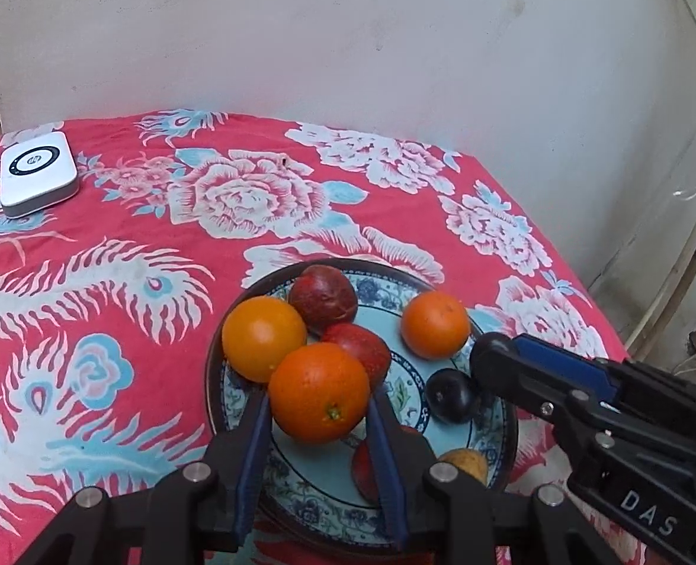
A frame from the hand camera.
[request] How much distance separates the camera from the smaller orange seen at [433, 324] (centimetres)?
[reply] The smaller orange seen at [433, 324] sits about 16.7 centimetres away.
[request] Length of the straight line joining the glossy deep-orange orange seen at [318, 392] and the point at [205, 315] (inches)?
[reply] My estimate is 3.3 inches.
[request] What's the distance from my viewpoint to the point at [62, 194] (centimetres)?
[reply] That's 17.6 centimetres.
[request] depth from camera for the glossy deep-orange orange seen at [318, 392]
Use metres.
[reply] The depth is 0.106 metres.
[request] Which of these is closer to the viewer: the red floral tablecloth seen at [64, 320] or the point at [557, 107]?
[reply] The red floral tablecloth seen at [64, 320] is nearer.
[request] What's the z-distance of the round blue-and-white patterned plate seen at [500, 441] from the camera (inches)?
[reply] About 6.0 inches from the camera.
